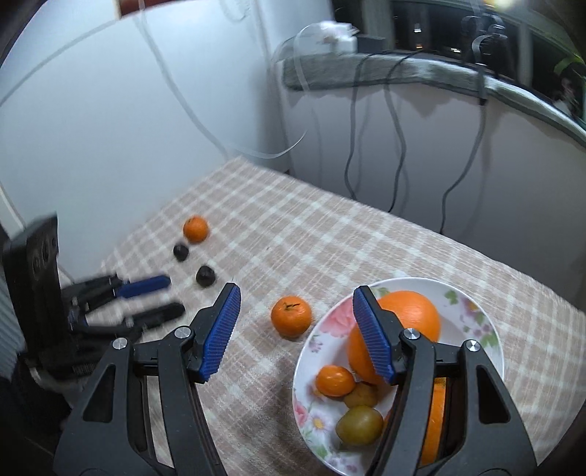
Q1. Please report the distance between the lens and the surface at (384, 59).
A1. Somewhere near 27.8 centimeters.

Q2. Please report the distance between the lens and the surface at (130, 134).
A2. Somewhere near 29.0 centimeters.

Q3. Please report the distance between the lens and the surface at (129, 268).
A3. Somewhere near 28.9 centimeters.

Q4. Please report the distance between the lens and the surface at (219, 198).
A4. Somewhere near 37.8 centimeters.

